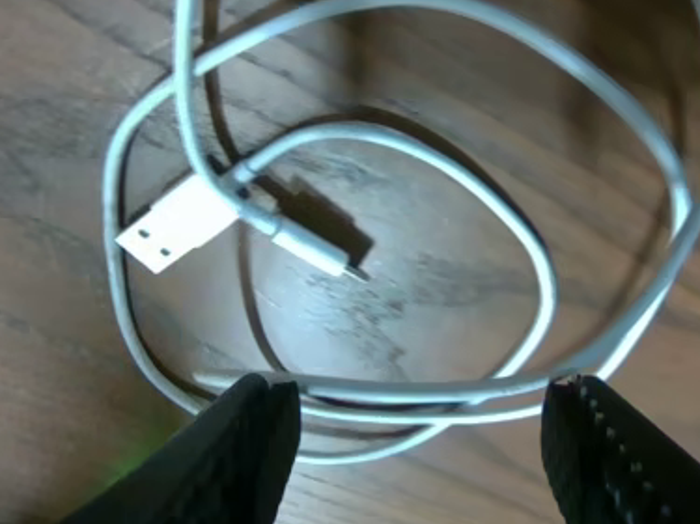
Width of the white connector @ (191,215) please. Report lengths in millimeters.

That'd be about 12 mm.

